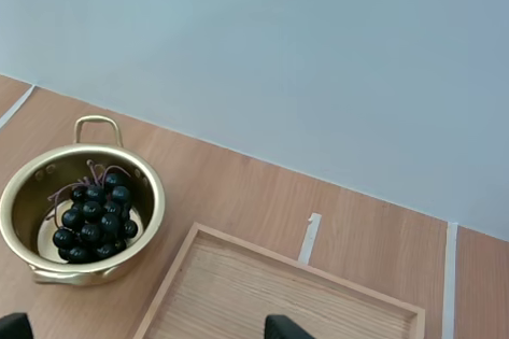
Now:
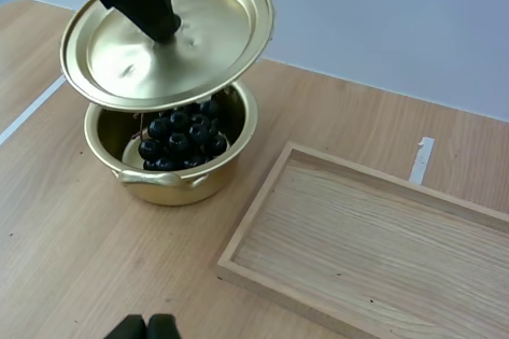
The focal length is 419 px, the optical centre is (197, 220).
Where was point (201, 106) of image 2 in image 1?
[113, 192]
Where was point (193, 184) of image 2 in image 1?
[105, 274]
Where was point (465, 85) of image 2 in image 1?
[345, 169]
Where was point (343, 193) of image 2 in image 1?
[243, 270]
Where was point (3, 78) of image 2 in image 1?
out of view
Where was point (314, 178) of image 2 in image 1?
[218, 256]
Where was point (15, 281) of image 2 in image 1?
out of view
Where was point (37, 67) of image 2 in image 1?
out of view
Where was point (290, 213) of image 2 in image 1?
[195, 292]
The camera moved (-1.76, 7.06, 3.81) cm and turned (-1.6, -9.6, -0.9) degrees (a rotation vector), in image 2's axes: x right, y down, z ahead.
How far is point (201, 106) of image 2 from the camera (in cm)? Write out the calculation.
Same point in image 1: (113, 192)
Lens distortion: small
With the camera's turn undone = (113, 192) rotated by (1.6, 9.6, 0.9) degrees = (185, 180)
Shift in y = 180 - 106 = 74 px
Pixels from centre = 180 - 220 = -40 px
Depth = (focal length * move down - pixels from centre * move ahead) / shift = (419 * 7.06 - (-40) * 3.81) / 74 = (2958.14 - (-152.4)) / 74 = 3110.54 / 74 = 42.0 cm
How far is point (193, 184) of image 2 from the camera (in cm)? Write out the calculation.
Same point in image 1: (105, 274)
Lens distortion: small
With the camera's turn undone = (105, 274) rotated by (1.6, 9.6, 0.9) degrees = (176, 260)
Shift in y = 260 - 184 = 76 px
Pixels from centre = 260 - 220 = 40 px
Depth = (focal length * move down - pixels from centre * move ahead) / shift = (419 * 7.06 - 40 * 3.81) / 76 = (2958.14 - 152.4) / 76 = 2805.74 / 76 = 36.9 cm
